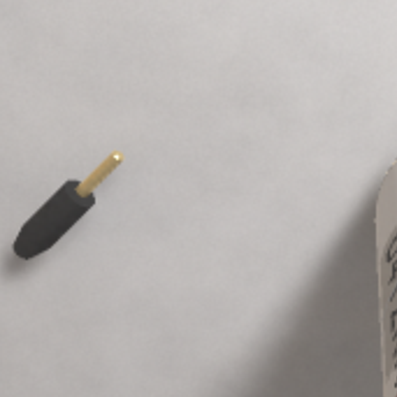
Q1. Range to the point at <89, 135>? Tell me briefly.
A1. Maybe 27.5 centimeters.

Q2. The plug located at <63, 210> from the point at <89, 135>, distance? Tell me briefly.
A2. My estimate is 2.2 centimeters.

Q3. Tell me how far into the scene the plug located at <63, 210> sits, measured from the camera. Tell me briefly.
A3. 27.7 centimeters or so.

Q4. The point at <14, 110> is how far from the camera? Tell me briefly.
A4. 27.4 centimeters.

